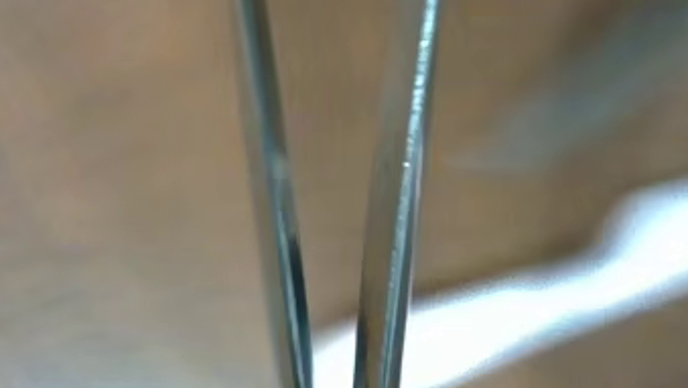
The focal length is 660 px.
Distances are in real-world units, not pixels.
the spot at pixel (43,342)–the spot at pixel (372,37) distance - 0.110 m
the spot at pixel (43,342) camera distance - 0.161 m
depth to the spot at pixel (222,291) - 0.168 m
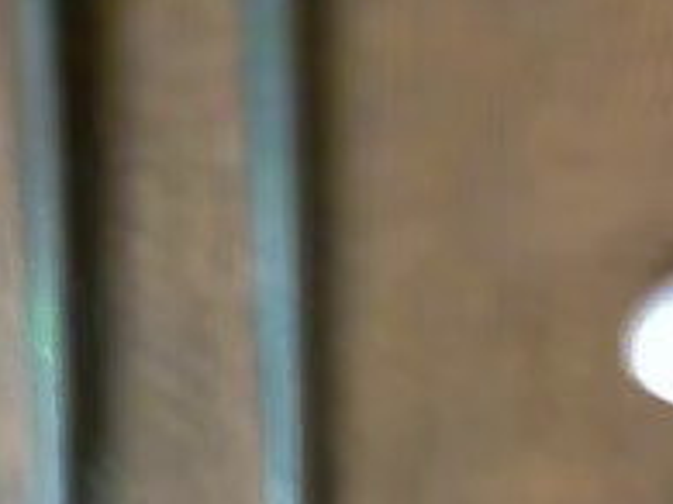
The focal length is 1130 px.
the spot at pixel (667,233)–the spot at pixel (533,198) distance - 0.020 m
the spot at pixel (160,222) camera distance - 0.138 m
depth to the spot at pixel (533,198) - 0.151 m
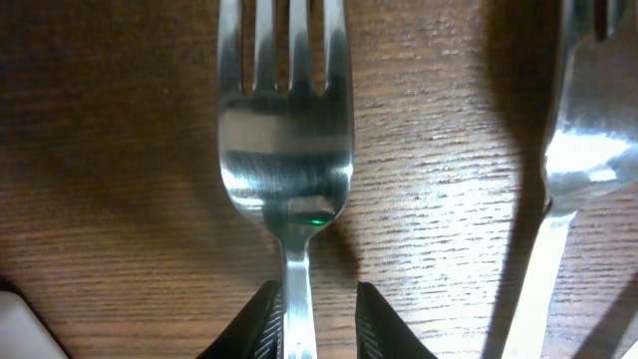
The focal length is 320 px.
the spot at pixel (245,61)–the spot at pixel (482,54) distance - 0.051 m
the spot at pixel (245,61) camera distance - 0.065 m
depth to the spot at pixel (196,322) - 0.109 m
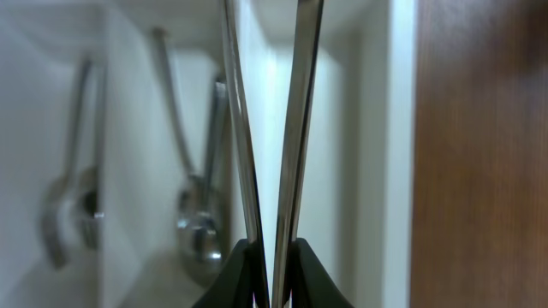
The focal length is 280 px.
the spot at pixel (211,44)–the spot at pixel (14,22) distance - 0.163 m
the spot at pixel (211,44) camera distance - 0.246 m
depth to the spot at pixel (369,17) - 0.202 m
